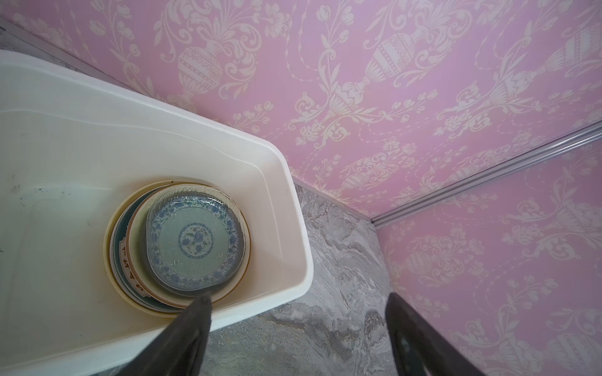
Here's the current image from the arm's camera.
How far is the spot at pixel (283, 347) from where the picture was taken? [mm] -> Depth: 408 mm.
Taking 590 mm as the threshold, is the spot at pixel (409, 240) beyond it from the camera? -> Yes.
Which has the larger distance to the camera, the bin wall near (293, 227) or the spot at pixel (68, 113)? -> It's the bin wall near (293, 227).
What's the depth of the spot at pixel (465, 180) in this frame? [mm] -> The camera is 786 mm from the spot at pixel (465, 180).
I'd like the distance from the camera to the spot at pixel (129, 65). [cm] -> Estimated at 41.4 cm.
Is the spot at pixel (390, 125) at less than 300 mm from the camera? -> No.
